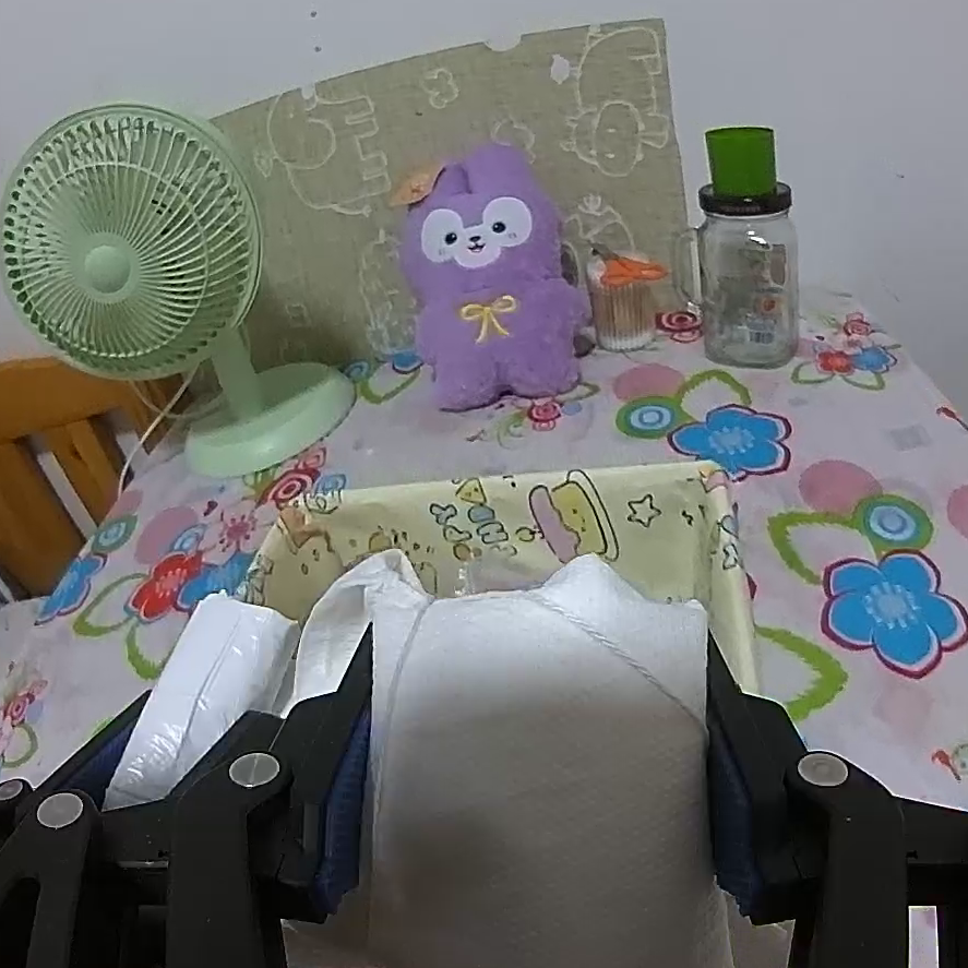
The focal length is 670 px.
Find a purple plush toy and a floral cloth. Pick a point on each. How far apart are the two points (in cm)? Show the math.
Purple plush toy: pixel (497, 322), depth ≈ 50.5 cm
Floral cloth: pixel (933, 642), depth ≈ 27.6 cm
Offset in the image plane ≈ 29.6 cm
Depth offset = 50.5 - 27.6 = 22.9 cm
Distance = √(offset in the image plane² + depth offset²) = √(29.6² + 22.9²) = 37.4 cm
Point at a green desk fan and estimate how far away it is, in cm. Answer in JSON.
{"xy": [127, 224], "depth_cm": 36.4}
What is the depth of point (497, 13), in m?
0.48
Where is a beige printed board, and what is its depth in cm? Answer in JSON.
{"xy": [582, 95], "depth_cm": 52.2}
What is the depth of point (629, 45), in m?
0.49
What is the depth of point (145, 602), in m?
0.41
